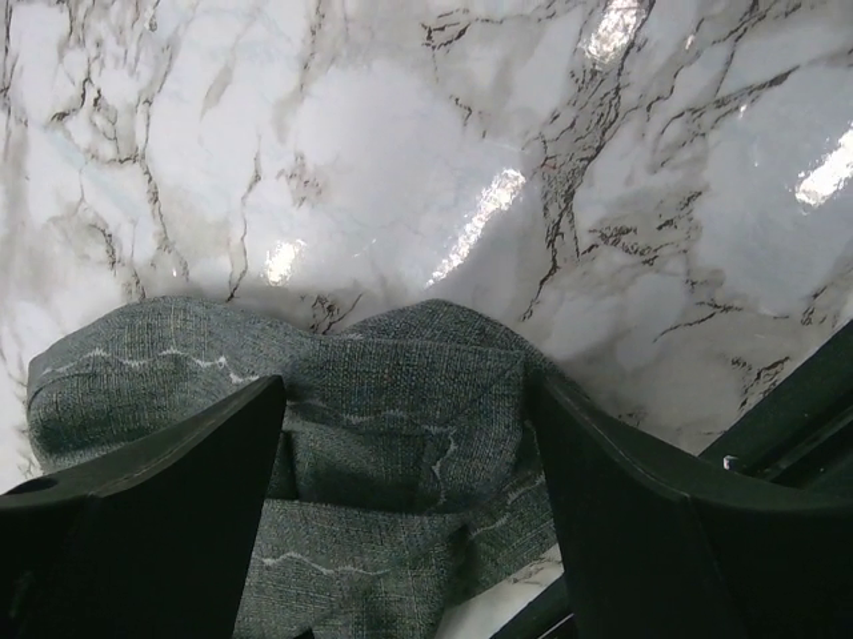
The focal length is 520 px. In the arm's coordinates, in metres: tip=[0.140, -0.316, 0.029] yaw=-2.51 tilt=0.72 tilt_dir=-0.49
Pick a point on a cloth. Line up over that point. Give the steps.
Cloth: pixel (407, 502)
Going straight down, the gripper lands at: (407, 391)
Error right in the image ≈ 0.001 m
Error up in the image ≈ -0.034 m
Image right, in the arm's axes = (cos(yaw), sin(yaw)) = (cos(-2.51), sin(-2.51)) = (-0.807, -0.590)
Image up, in the arm's axes = (-sin(yaw), cos(yaw)) = (0.590, -0.807)
Move = error right × image right + error up × image up = 0.001 × (-0.807, -0.590) + (-0.034) × (0.590, -0.807) = (-0.021, 0.027) m
New position = tip + move = (0.140, -0.316) + (-0.021, 0.027) = (0.119, -0.289) m
Distance to move = √((-0.021)² + 0.027²) = 0.034 m
Lined up to begin with (within 0.02 m)? 0.034 ≥ 0.02, so no
